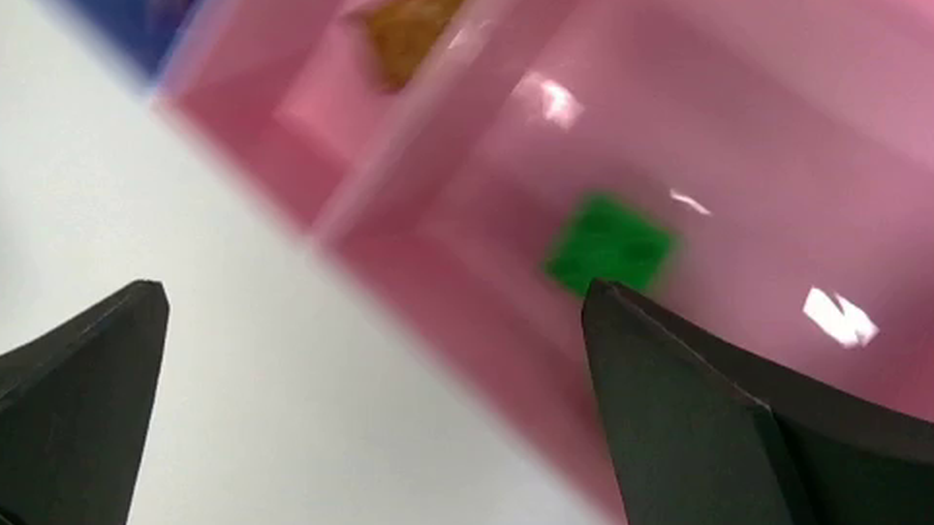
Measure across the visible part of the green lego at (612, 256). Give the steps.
True span ≈ 3.0 cm
Endpoints: (568, 229), (652, 281)
Span in pixels = sqrt((652 - 568)^2 + (281 - 229)^2) = 99 px
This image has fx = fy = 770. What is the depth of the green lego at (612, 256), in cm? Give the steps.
Distance = focal length * true span / span in pixels = 770 * 3.0 / 99 = 23.3 cm
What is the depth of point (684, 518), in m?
0.10
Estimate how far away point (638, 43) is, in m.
0.25
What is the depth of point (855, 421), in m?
0.08
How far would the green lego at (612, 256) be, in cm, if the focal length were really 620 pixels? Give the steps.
Distance = focal length * true span / span in pixels = 620 * 3.0 / 99 = 18.8 cm
